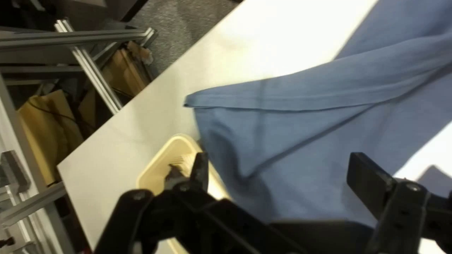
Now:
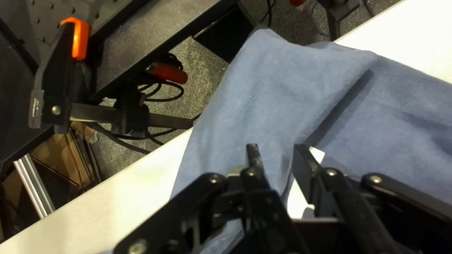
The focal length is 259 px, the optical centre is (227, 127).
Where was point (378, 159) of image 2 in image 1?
out of view
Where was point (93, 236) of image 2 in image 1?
[203, 85]
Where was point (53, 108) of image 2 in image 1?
out of view
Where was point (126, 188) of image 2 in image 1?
[232, 32]
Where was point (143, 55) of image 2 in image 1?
out of view
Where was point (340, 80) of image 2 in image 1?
out of view
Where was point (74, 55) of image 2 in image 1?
out of view
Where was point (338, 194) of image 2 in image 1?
on the gripper
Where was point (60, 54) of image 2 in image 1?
out of view
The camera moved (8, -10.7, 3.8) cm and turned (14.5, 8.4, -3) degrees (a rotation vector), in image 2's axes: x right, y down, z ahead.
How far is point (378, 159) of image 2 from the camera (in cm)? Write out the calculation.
In image 1: out of view, so can't triangulate
Depth by eye ≈ 20.0 cm
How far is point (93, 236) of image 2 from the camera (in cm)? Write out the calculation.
In image 1: (203, 85)
Lens distortion: small
With the camera's turn undone = (203, 85) rotated by (-14.5, -8.4, 3) degrees = (165, 149)
Disparity in y = 149 - 236 = -87 px
Pixels from centre = 149 - 127 = 22 px
Depth = (focal length * move down - pixels from centre * move ahead) / disparity = (259 * (-10.7) - 22 * 3.8) / (-87) = (-2771.3 - 83.6) / (-87) = -2854.9 / (-87) = 32.8 cm
